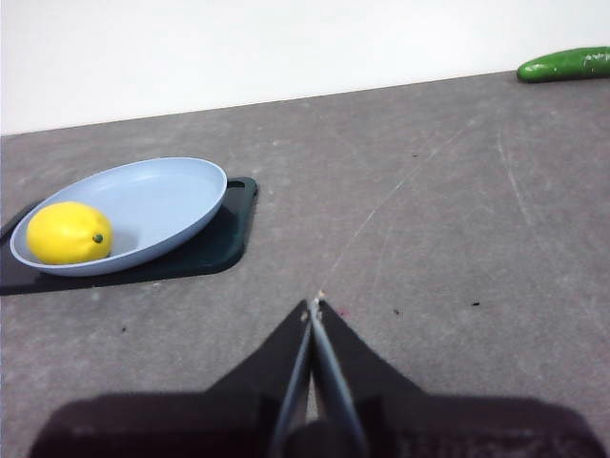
range delta the blue plate at (x=168, y=196) minus pixel (x=419, y=350): 195 millimeters
camera-to-flat black tray at (x=229, y=242) distance: 387 millimeters
distance camera to the yellow lemon at (x=68, y=233): 342 millimeters
camera depth of the green cucumber at (x=564, y=64): 611 millimeters
distance to pixel (x=195, y=84) minus distance to pixel (x=226, y=314): 425 millimeters
